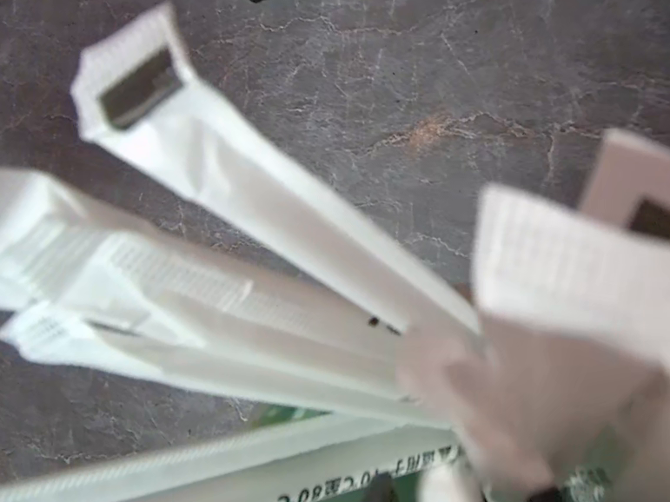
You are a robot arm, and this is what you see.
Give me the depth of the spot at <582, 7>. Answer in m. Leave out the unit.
0.230
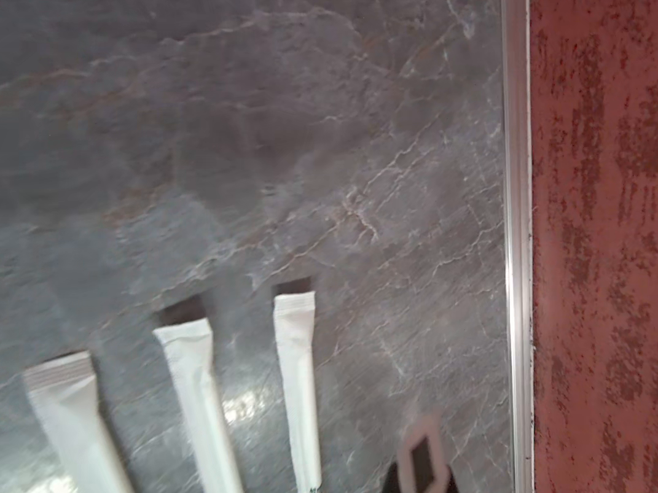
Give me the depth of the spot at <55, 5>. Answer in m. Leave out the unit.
0.123
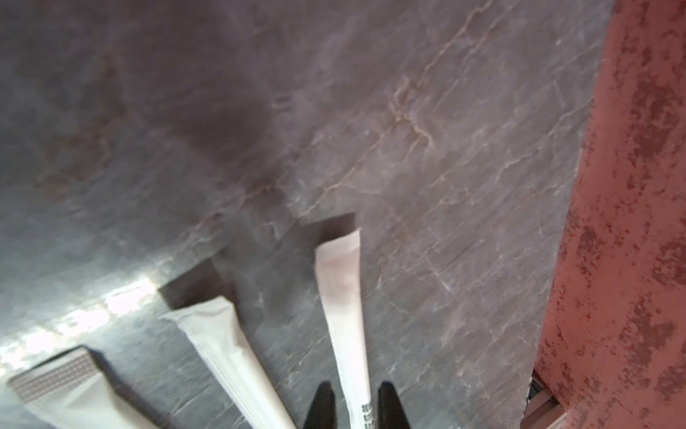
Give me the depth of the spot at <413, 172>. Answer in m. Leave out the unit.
0.100
